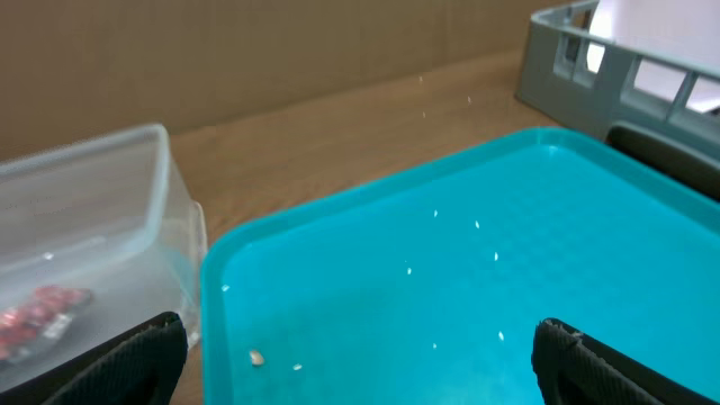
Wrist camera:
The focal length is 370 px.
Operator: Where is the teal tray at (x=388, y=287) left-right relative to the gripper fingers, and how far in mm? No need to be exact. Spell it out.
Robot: Right by twenty-two millimetres
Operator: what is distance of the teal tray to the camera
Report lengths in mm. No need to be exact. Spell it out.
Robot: Two hundred ninety-two millimetres
